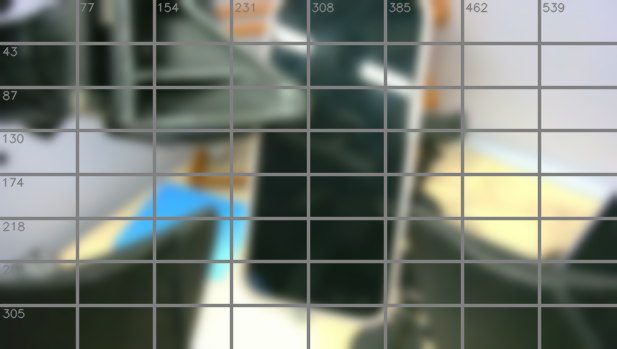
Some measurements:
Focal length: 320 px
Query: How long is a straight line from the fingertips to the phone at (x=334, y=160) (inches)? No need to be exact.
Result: 1 inch
